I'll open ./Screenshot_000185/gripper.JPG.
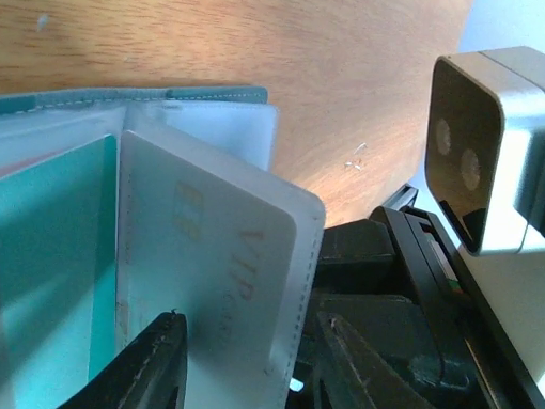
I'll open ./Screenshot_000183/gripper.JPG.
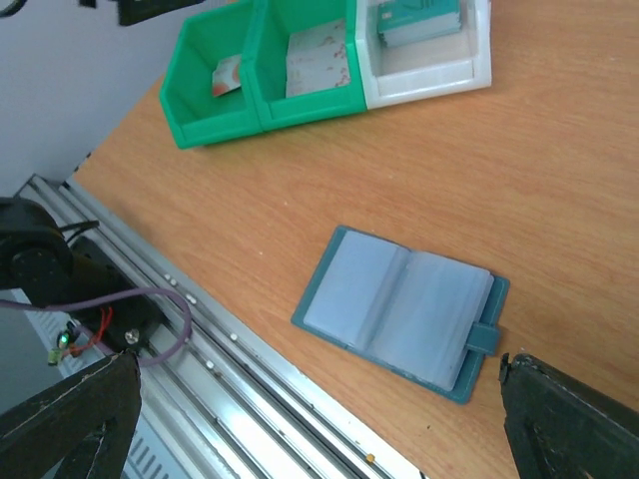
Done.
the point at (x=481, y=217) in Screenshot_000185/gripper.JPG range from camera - 0.10 m
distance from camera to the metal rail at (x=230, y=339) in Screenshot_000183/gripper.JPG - 0.38 m
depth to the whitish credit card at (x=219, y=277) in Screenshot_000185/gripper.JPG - 0.08 m
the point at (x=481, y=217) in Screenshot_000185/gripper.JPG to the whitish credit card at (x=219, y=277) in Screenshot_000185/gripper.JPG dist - 0.06 m
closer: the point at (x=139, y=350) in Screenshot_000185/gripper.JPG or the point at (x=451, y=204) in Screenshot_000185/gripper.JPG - The point at (x=139, y=350) in Screenshot_000185/gripper.JPG
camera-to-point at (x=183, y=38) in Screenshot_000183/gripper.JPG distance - 0.50 m
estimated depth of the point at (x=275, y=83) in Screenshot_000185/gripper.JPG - 0.17 m
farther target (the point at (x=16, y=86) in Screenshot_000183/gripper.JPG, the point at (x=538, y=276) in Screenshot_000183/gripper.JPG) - The point at (x=16, y=86) in Screenshot_000183/gripper.JPG
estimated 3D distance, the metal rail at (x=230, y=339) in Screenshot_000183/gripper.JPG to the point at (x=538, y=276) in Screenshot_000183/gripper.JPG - 0.28 m
